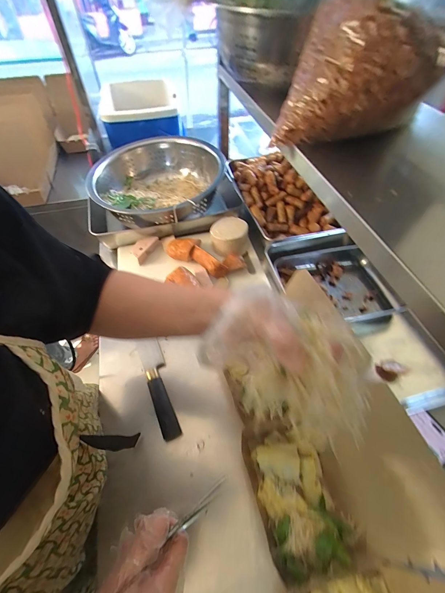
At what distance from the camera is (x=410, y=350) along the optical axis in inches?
20.17

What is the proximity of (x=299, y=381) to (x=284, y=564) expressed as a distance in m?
0.276

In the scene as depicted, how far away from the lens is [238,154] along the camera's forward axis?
37.96 inches

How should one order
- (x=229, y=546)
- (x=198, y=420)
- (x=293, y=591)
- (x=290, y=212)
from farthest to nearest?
(x=229, y=546) → (x=290, y=212) → (x=198, y=420) → (x=293, y=591)

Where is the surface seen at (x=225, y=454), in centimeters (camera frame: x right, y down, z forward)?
(0.8, 37.1, 57.2)

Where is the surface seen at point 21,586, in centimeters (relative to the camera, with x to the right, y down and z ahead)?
(-18.7, 27.2, 21.8)

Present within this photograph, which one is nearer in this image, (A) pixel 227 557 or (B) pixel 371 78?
(B) pixel 371 78

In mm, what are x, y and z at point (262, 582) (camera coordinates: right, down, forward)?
(170, 1220, 1007)

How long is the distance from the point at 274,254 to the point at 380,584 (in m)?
0.569

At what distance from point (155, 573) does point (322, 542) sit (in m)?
0.205

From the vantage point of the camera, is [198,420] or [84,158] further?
[84,158]

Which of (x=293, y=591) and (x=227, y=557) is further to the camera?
(x=227, y=557)

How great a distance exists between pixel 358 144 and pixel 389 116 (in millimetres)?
49

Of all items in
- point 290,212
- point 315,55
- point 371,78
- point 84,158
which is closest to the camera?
point 371,78

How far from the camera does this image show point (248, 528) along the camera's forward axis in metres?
1.157

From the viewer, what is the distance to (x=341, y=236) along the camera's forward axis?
25.90 inches

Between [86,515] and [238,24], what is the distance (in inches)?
30.32

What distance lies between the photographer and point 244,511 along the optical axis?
1.211 m

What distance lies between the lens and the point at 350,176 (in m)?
0.495

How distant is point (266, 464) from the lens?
1.205ft

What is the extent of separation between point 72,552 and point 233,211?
70.2 cm

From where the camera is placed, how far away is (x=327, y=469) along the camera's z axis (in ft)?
1.226

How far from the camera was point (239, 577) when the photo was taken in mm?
1081
